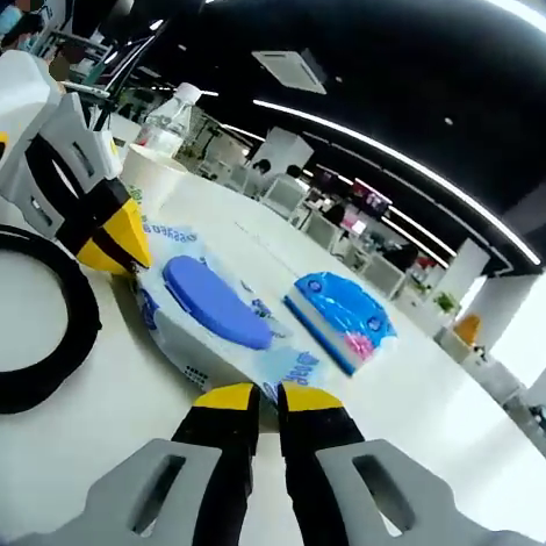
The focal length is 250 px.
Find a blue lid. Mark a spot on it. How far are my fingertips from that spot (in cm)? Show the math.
Where the fingertips would meet: pixel (286, 376), depth ≈ 12.8 cm
Blue lid: pixel (196, 287), depth ≈ 17.8 cm
Ahead = object depth − fingertip depth = 17.8 − 12.8 = 5.0 cm
Right of the fingertips ≈ -6.2 cm
Down from the fingertips ≈ -4.7 cm
Distance = √(ahead² + right² + down²) = √(5.0² + (-6.2)² + (-4.7)²) = 9.2 cm
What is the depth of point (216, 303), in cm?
17.8
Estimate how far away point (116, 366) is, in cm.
11.4
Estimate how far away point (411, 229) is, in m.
4.400
